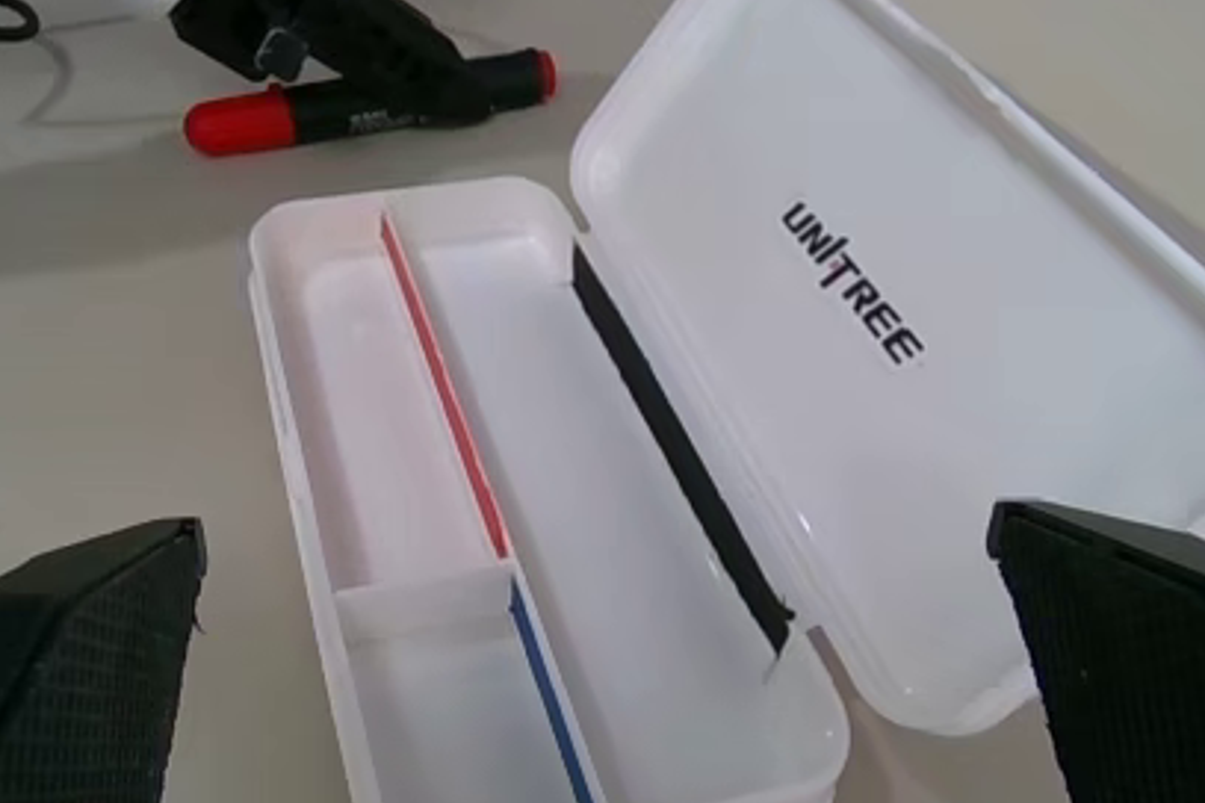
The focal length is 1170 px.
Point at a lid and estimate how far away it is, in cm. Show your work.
Location: (917, 320)
Edge pixels: (739, 515), (1065, 149)
Apparent span = √((1065 − 739)² + (515 − 149)²) = 490 px
True span ≈ 9.1 cm
Depth = focal length × true span / apparent span = 1170 × 9.1 / 490 = 21.7 cm
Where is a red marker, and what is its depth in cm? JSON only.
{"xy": [305, 113], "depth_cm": 36.7}
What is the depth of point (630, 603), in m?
0.237
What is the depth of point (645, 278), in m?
0.285
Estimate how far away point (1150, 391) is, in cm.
18.2
